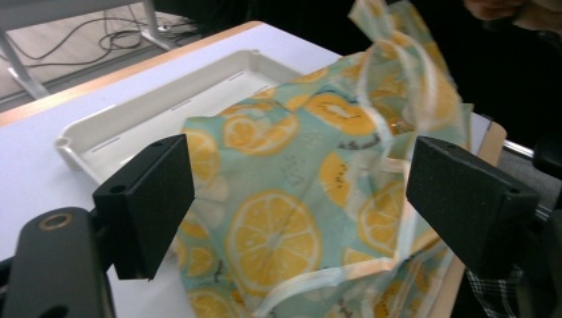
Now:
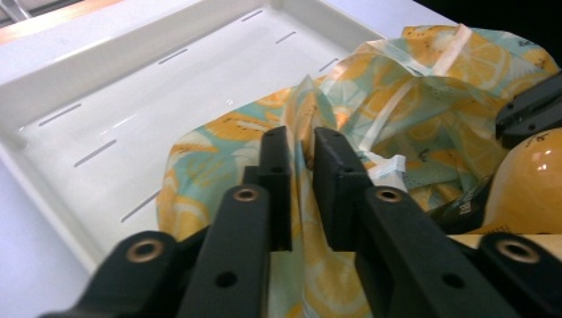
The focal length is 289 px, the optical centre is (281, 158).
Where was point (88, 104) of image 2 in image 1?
[124, 137]
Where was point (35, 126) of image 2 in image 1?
[90, 152]
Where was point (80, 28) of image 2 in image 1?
[114, 90]
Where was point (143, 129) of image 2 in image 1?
hidden
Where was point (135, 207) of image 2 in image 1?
hidden
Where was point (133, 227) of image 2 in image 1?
hidden
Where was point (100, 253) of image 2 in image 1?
hidden
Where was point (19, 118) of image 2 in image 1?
[80, 147]
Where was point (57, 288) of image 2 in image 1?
hidden
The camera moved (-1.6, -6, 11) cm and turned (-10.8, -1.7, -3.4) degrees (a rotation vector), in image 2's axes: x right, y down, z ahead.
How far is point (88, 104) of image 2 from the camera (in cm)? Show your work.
Same point in image 1: (124, 137)
Lens distortion: small
Corrected for the turn = (124, 137) rotated by (10.8, 1.7, 3.4) degrees = (133, 72)
Disparity in x = 133 - 88 = 45 px
Pixels from centre = 133 - 281 = -148 px
Depth = (focal length * move right - pixels from centre * move ahead) / disparity = (289 * (-1.6) - (-148) * 11) / 45 = (-462.4 - (-1628)) / 45 = 1165.6 / 45 = 25.9 cm
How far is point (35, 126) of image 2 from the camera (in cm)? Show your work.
Same point in image 1: (90, 152)
Lens distortion: small
Corrected for the turn = (90, 152) rotated by (10.8, 1.7, 3.4) degrees = (100, 86)
Disparity in x = 100 - 35 = 65 px
Pixels from centre = 100 - 281 = -181 px
Depth = (focal length * move right - pixels from centre * move ahead) / disparity = (289 * (-1.6) - (-181) * 11) / 65 = (-462.4 - (-1991)) / 65 = 1528.6 / 65 = 23.5 cm
